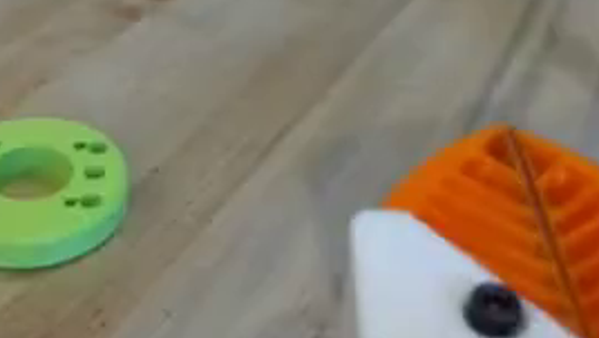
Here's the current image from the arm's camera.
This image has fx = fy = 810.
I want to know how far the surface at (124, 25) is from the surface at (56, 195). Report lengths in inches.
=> 7.4 in
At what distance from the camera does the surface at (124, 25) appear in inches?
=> 20.9 in
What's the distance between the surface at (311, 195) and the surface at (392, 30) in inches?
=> 7.5 in
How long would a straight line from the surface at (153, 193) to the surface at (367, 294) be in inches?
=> 12.2 in
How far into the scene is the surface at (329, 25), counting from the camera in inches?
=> 22.2 in
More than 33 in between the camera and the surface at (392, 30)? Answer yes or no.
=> No
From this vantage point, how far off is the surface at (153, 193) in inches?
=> 16.3 in
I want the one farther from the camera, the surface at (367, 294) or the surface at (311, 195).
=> The surface at (311, 195)
